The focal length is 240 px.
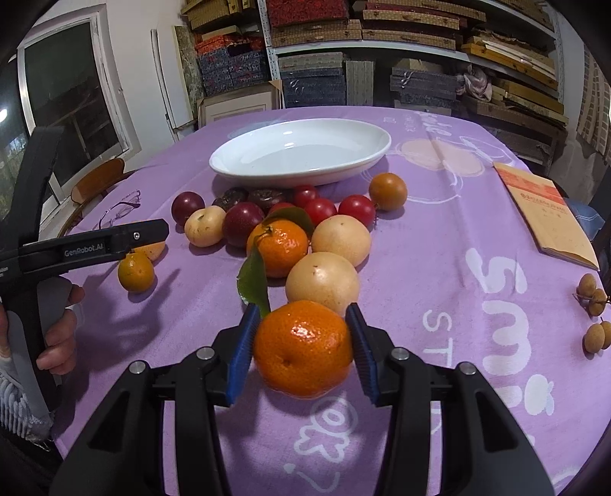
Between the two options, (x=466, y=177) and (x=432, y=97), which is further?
(x=432, y=97)

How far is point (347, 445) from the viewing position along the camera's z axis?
9.2 cm

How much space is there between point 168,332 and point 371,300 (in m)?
0.16

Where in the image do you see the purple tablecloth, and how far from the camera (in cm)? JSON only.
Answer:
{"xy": [439, 275], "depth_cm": 16.3}

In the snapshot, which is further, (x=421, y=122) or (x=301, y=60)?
(x=301, y=60)

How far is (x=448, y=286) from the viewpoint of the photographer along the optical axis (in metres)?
0.15

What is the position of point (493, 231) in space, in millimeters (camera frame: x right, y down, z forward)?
(202, -21, 186)

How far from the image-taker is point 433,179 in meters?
0.26

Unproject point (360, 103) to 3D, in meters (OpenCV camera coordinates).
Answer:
(0.359, -0.904, 1.191)

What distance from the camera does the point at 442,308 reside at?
0.14 meters

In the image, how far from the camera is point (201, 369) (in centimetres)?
6.5

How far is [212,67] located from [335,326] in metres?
1.91

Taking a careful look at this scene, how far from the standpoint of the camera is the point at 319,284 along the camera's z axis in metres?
0.13

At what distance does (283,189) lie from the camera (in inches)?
9.37

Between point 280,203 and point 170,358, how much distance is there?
0.16 meters

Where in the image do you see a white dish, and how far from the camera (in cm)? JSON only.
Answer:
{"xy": [302, 153], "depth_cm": 33.9}

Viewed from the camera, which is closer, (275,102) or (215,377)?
(215,377)

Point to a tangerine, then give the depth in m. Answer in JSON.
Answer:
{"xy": [303, 347], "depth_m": 0.091}

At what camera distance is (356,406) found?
0.11 m

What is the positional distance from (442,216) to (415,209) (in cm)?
3.1
